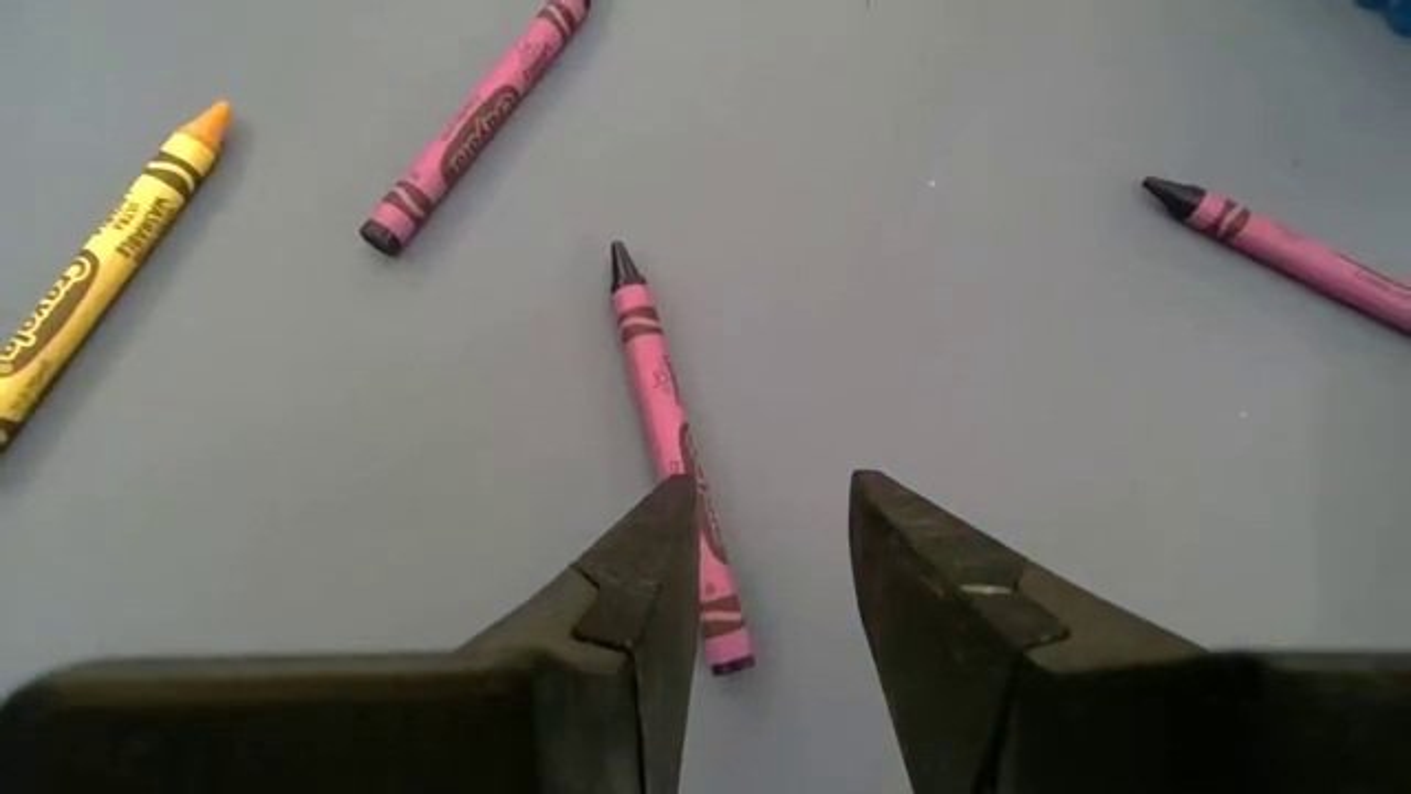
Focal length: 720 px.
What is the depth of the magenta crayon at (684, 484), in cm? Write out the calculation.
True span: about 8.9 cm
Edge pixels: (619, 244), (735, 672)
Span in pixels = sqrt((735 - 619)^2 + (672 - 244)^2) = 443 px
Depth = focal length * true span / span in pixels = 720 * 8.9 / 443 = 14.5 cm
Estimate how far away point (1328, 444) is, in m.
0.161
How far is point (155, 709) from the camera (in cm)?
3.5
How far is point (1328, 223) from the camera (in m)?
0.181
